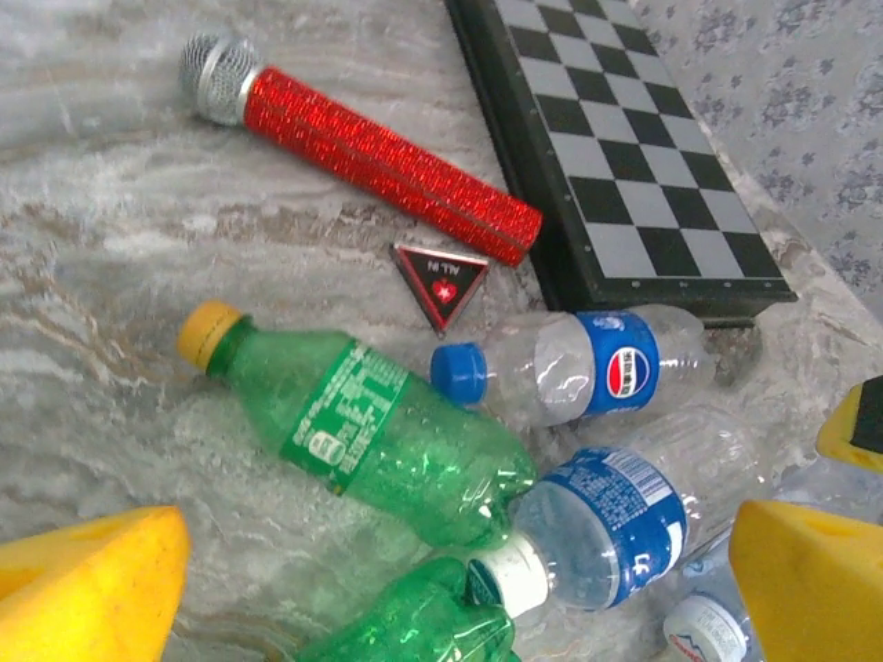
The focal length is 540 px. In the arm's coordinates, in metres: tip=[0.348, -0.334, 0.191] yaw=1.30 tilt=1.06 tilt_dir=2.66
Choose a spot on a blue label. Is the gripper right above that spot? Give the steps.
Blue label: pixel (636, 504)
Where the gripper would land: (317, 619)
Error right in the picture ≈ 0.119 m
Error up in the picture ≈ 0.042 m
Picture right, in the arm's axes = (cos(yaw), sin(yaw)) = (cos(1.30), sin(1.30)) = (0.267, 0.964)
Picture up, in the arm's axes = (-sin(yaw), cos(yaw)) = (-0.964, 0.267)
Move = error right * picture right + error up * picture up = 0.119 * (0.267, 0.964) + 0.042 * (-0.964, 0.267) = (-0.009, 0.126) m
New position = tip + move = (0.348, -0.334) + (-0.009, 0.126) = (0.339, -0.208) m
Distance to move = sqrt((-0.009)^2 + 0.126^2) = 0.126 m
Lined up (within 0.02 m)? 0.126 >= 0.02, so no
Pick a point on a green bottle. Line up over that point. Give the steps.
Green bottle: pixel (333, 407)
Where the gripper would land: (317, 619)
Error right in the picture ≈ -0.012 m, after correcting for the viewing angle (in raw pixels, the point is right of the landing spot)
Error up in the picture ≈ 0.068 m
Picture right, in the arm's axes = (cos(yaw), sin(yaw)) = (cos(1.30), sin(1.30)) = (0.267, 0.964)
Picture up, in the arm's axes = (-sin(yaw), cos(yaw)) = (-0.964, 0.267)
Move = error right * picture right + error up * picture up = -0.012 * (0.267, 0.964) + 0.068 * (-0.964, 0.267) = (-0.069, 0.007) m
New position = tip + move = (0.348, -0.334) + (-0.069, 0.007) = (0.279, -0.327) m
Distance to move = sqrt((-0.069)^2 + 0.007^2) = 0.069 m
Lined up before the move (within 0.02 m)? 0.069 >= 0.02, so no
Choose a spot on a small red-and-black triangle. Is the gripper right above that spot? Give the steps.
Small red-and-black triangle: pixel (443, 282)
Where the gripper would land: (317, 619)
Error right in the picture ≈ 0.048 m
Error up in the picture ≈ 0.179 m
Picture right, in the arm's axes = (cos(yaw), sin(yaw)) = (cos(1.30), sin(1.30)) = (0.267, 0.964)
Picture up, in the arm's axes = (-sin(yaw), cos(yaw)) = (-0.964, 0.267)
Move = error right * picture right + error up * picture up = 0.048 * (0.267, 0.964) + 0.179 * (-0.964, 0.267) = (-0.160, 0.094) m
New position = tip + move = (0.348, -0.334) + (-0.160, 0.094) = (0.188, -0.240) m
Distance to move = sqrt((-0.160)^2 + 0.094^2) = 0.186 m
Lined up (within 0.02 m)? 0.186 >= 0.02, so no
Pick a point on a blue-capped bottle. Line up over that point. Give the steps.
Blue-capped bottle: pixel (547, 368)
Where the gripper would land: (317, 619)
Error right in the picture ≈ 0.087 m
Error up in the picture ≈ 0.106 m
Picture right, in the arm's axes = (cos(yaw), sin(yaw)) = (cos(1.30), sin(1.30)) = (0.267, 0.964)
Picture up, in the arm's axes = (-sin(yaw), cos(yaw)) = (-0.964, 0.267)
Move = error right * picture right + error up * picture up = 0.087 * (0.267, 0.964) + 0.106 * (-0.964, 0.267) = (-0.079, 0.112) m
New position = tip + move = (0.348, -0.334) + (-0.079, 0.112) = (0.269, -0.222) m
Distance to move = sqrt((-0.079)^2 + 0.112^2) = 0.137 m
Lined up before the move (within 0.02 m)? 0.137 >= 0.02, so no
